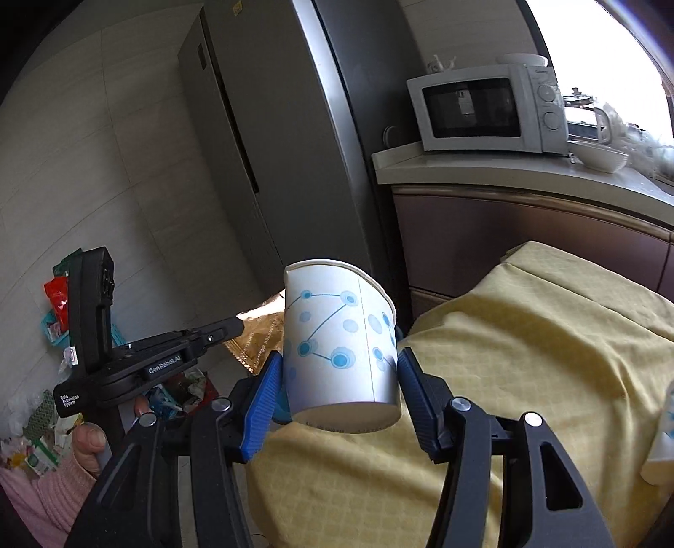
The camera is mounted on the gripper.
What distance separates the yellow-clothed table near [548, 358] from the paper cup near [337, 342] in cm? 19.4 centimetres
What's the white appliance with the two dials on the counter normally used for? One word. Heating
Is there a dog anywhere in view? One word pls No
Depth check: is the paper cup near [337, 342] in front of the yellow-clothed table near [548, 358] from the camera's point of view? yes
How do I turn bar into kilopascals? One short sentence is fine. Multiply the value in bar by 100 to get kilopascals.
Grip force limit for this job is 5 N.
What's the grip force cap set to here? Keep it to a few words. 5 N
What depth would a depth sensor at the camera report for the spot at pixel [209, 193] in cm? 116.5 centimetres
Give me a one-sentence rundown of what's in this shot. A gripper with blue-padded jaws is holding a white paper cup with blue dots over a yellow cloth in a kitchen, with a fridge and a microwave behind it.
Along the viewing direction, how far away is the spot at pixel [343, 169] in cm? 58.2 centimetres
